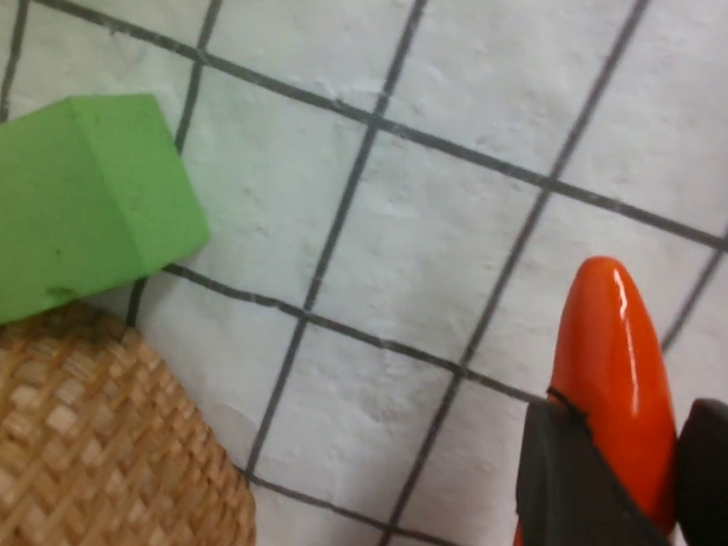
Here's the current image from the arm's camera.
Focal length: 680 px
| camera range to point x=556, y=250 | 150 millimetres |
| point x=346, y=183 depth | 151 millimetres |
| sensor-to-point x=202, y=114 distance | 149 millimetres |
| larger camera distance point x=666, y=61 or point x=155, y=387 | point x=155, y=387 |
